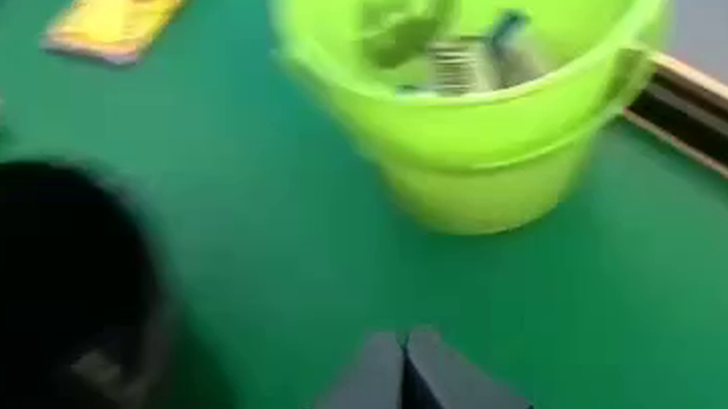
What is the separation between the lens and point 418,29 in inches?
13.90

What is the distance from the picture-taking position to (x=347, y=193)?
35.3 centimetres

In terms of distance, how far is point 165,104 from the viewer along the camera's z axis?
16.32 inches

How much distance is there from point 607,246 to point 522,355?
0.07m

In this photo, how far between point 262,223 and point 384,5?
0.422ft

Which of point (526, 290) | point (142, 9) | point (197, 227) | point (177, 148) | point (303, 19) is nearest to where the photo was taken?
point (303, 19)

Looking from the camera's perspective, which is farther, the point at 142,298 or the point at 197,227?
the point at 197,227

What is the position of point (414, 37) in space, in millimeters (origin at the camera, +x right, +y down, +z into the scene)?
(26, -88, 355)

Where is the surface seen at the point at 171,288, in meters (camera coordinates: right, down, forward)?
(-0.060, 0.026, 0.202)

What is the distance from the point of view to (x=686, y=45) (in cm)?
145.8

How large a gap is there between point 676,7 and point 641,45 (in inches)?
57.81

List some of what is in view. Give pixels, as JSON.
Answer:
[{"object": "green bucket", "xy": [483, 41]}]

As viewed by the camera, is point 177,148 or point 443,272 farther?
point 177,148

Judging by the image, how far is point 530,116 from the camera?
233mm

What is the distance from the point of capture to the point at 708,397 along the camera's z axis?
0.871 ft

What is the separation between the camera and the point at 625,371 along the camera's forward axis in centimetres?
27.7

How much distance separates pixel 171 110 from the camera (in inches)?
16.16

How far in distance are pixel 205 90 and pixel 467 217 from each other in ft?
0.65
